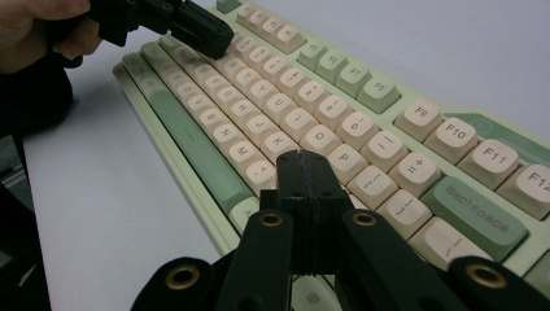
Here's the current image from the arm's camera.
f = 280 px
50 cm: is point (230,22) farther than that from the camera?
No.
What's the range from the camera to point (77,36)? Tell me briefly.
20.2 cm from the camera.
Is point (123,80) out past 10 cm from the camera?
Yes.
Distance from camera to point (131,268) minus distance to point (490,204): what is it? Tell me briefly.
Close to 4.6 cm.
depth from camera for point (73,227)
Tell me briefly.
Depth: 18.5 cm.
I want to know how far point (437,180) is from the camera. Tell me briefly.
13.2 cm from the camera.
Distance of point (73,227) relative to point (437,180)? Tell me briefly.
Looks like 22.0 cm.
